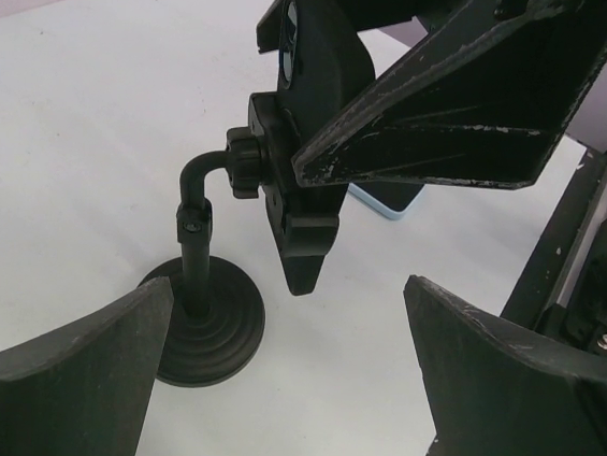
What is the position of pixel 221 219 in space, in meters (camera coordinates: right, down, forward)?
(-0.081, -0.008, 0.415)

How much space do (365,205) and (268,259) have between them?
0.433 ft

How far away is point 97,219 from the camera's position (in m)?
0.39

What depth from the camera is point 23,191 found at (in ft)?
1.28

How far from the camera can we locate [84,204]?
396 mm

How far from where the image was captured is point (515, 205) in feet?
1.66

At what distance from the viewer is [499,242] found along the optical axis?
467 mm

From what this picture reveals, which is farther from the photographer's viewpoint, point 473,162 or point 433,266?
point 433,266

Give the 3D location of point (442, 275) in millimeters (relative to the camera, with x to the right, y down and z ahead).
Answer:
(140, 48, 427)

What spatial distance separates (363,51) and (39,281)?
33.1 cm

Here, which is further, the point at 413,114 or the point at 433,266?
the point at 433,266

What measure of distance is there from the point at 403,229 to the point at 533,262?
0.15 m

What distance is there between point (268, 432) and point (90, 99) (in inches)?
16.16

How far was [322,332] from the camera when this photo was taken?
0.37 m

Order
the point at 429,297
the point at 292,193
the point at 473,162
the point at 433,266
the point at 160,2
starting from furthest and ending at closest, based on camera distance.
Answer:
the point at 160,2, the point at 433,266, the point at 292,193, the point at 473,162, the point at 429,297

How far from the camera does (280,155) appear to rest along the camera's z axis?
183 millimetres

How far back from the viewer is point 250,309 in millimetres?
354

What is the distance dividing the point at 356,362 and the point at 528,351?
0.29m

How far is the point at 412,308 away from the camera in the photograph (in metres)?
0.14

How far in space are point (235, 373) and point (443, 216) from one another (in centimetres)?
28.5

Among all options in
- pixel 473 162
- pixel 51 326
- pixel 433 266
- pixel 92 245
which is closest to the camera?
pixel 473 162

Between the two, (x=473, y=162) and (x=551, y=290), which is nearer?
(x=473, y=162)

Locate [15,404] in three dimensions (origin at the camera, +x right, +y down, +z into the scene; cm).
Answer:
(-4.6, 2.8, 6.5)
